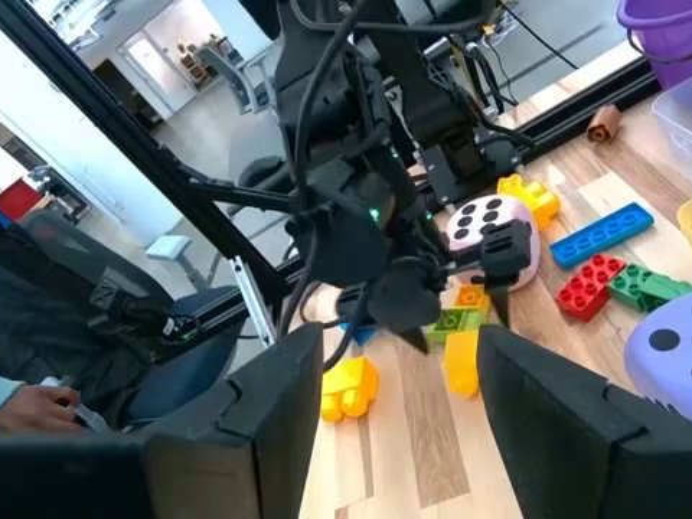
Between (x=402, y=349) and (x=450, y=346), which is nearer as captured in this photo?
(x=450, y=346)

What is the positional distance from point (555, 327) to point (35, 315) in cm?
146.5

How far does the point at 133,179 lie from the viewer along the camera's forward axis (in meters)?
3.89

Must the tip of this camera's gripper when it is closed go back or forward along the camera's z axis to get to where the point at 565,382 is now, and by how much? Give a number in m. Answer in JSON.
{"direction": "back", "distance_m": 0.035}

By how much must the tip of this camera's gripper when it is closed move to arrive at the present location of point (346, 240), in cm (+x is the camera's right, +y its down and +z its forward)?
(-1.3, -3.2, 19.2)

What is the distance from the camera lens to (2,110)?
11.709 ft

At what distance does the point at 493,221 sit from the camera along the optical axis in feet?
1.56

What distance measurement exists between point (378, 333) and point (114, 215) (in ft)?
13.14

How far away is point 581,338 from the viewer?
41.5cm

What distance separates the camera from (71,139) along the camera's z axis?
145.96 inches

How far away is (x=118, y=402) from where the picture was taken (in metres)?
1.41

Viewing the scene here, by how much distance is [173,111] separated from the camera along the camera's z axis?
5217 mm

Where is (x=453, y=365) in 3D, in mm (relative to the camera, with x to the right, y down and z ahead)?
(101, 100, 437)

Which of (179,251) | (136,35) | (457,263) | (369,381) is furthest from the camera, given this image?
(136,35)

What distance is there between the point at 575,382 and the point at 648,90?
0.68m

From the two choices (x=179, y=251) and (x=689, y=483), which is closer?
(x=689, y=483)

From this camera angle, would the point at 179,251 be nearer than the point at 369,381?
No

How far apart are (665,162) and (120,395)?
147.2 centimetres

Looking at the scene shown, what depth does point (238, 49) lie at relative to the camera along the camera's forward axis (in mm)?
4608

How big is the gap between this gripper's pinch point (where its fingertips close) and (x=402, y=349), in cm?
43.6

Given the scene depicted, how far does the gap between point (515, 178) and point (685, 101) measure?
0.20 m

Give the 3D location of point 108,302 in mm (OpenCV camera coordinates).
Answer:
(-357, 64, 715)

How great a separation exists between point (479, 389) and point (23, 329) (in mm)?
1388

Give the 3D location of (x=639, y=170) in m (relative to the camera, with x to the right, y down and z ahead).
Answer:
(0.332, -0.100, 0.518)

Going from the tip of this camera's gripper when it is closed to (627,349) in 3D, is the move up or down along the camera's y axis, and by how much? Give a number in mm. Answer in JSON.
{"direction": "down", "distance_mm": 42}

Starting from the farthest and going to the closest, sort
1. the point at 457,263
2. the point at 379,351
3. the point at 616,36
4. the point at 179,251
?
the point at 616,36 → the point at 179,251 → the point at 379,351 → the point at 457,263

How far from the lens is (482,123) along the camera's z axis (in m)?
0.66
